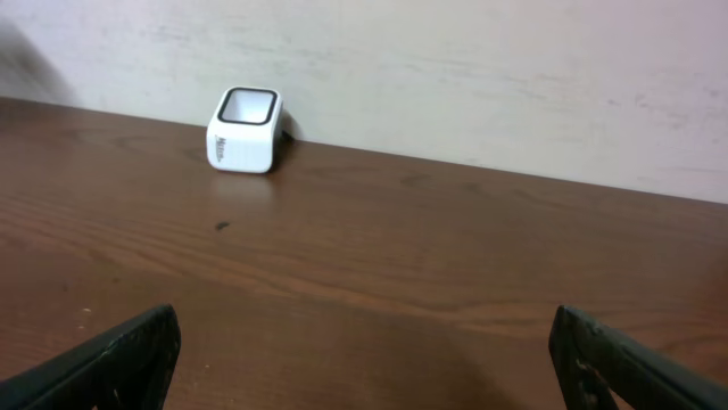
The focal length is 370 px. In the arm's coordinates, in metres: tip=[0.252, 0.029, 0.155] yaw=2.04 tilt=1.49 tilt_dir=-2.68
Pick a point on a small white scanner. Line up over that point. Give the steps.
Small white scanner: pixel (243, 129)
Going straight down, the gripper lands: below the image
Error right in the image ≈ -0.151 m
Error up in the image ≈ 0.402 m
Image right, in the arm's axes = (cos(yaw), sin(yaw)) = (cos(2.04), sin(2.04)) = (-0.452, 0.892)
Image up, in the arm's axes = (-sin(yaw), cos(yaw)) = (-0.892, -0.452)
Move = error right × image right + error up × image up = -0.151 × (-0.452, 0.892) + 0.402 × (-0.892, -0.452) = (-0.290, -0.316) m
New position = tip + move = (0.252, 0.029) + (-0.290, -0.316) = (-0.038, -0.287) m
Distance to move = √((-0.290)² + (-0.316)²) = 0.429 m
Lined up to begin with (within 0.02 m)? 0.429 ≥ 0.02, so no
